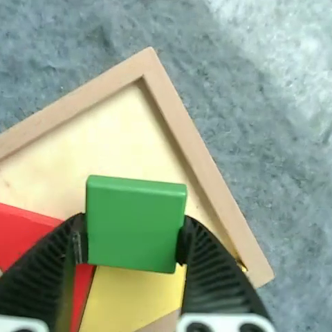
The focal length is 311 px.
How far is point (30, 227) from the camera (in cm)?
14.4
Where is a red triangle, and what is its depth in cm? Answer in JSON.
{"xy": [2, 225], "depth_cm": 14.4}
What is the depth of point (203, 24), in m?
0.14
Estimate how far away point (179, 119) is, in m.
0.14
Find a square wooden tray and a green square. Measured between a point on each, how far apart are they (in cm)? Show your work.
Square wooden tray: at (195, 159), depth ≈ 14.1 cm
Green square: at (135, 221), depth ≈ 11.3 cm
Gap across the image ≈ 3.6 cm
Depth gap = 14.1 − 11.3 = 2.8 cm
Distance = √(gap across the image² + depth gap²) = √(3.6² + 2.8²) = 4.6 cm
